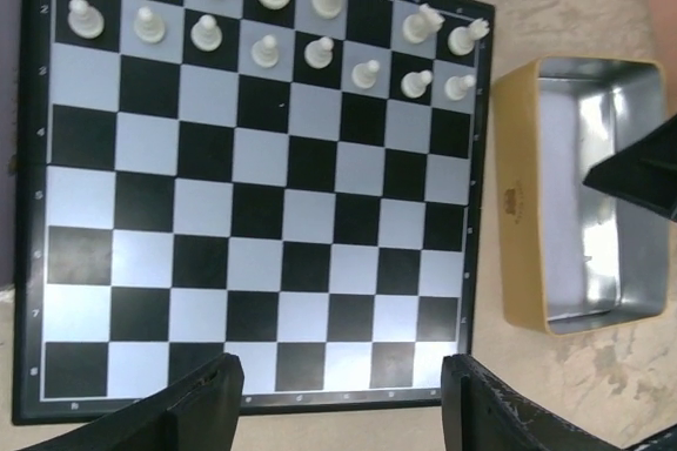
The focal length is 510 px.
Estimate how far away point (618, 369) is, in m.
0.433
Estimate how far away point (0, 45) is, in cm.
23.6
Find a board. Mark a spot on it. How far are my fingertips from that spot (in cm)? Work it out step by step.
Where the fingertips would meet: pixel (347, 365), depth ≈ 14.8 cm
Board: pixel (250, 197), depth ≈ 30.2 cm
Forward = object depth − fingertip depth = 30.2 − 14.8 = 15.4 cm
Right of the fingertips ≈ -6.6 cm
Down from the fingertips ≈ -7.4 cm
Straight-line distance = √(forward² + right² + down²) = √(15.4² + (-6.6)² + (-7.4)²) = 18.3 cm
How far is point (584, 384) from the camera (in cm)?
42.1
